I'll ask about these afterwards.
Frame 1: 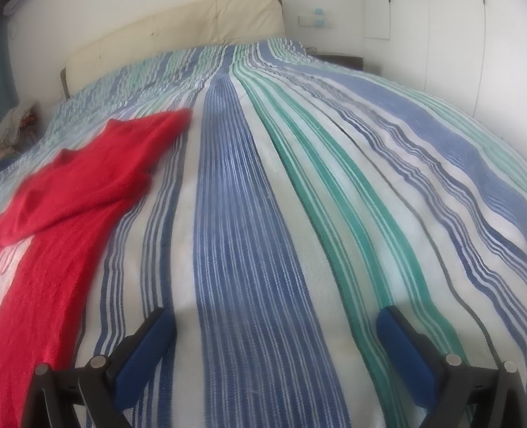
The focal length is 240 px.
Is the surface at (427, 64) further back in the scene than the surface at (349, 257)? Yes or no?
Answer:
Yes.
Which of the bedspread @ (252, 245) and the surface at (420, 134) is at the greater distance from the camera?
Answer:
The surface at (420, 134).
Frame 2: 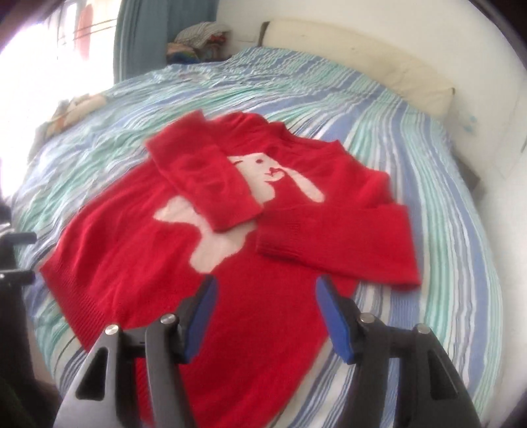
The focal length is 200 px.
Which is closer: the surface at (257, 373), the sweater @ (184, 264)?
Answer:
The surface at (257, 373).
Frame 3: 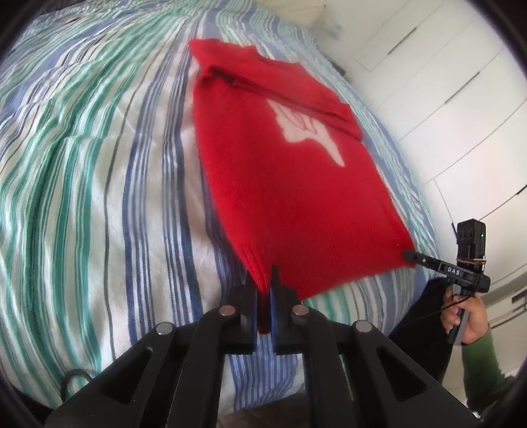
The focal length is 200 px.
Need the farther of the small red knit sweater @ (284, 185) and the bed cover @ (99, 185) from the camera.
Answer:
The small red knit sweater.
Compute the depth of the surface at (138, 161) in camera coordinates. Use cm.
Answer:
13.2 centimeters.
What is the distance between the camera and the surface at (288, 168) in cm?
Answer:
20.4 centimeters.
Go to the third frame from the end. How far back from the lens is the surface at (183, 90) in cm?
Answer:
49.9 centimeters.
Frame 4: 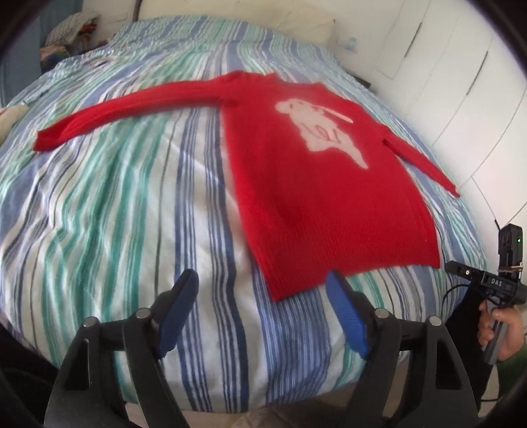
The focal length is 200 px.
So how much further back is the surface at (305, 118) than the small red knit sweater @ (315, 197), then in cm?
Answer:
12.2 centimeters.
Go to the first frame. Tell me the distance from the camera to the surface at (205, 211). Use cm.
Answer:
14.4 centimeters.
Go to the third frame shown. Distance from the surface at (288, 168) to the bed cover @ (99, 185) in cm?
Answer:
17.3 centimeters.
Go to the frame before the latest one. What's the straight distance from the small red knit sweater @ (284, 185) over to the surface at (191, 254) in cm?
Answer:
10.6 centimeters.
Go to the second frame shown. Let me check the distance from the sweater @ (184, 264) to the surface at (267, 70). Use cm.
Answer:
131.5 centimeters.
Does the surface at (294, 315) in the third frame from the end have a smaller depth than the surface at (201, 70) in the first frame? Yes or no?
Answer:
Yes.
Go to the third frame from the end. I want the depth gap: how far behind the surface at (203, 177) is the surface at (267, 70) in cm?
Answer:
74.2 centimeters.
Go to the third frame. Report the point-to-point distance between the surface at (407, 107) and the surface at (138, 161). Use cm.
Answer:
173.5 centimeters.
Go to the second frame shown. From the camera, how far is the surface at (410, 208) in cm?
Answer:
30.3 centimeters.
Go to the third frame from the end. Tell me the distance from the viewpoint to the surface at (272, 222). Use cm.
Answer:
23.8 centimeters.
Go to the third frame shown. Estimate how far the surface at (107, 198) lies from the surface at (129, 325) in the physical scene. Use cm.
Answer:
8.3 centimeters.
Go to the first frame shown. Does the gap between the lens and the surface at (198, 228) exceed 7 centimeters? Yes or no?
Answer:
Yes.
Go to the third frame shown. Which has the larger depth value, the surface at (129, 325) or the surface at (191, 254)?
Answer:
The surface at (191, 254).
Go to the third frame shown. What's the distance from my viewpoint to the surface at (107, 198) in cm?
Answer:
10.9 centimeters.
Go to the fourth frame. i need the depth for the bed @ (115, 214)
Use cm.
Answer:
14.1 centimeters.
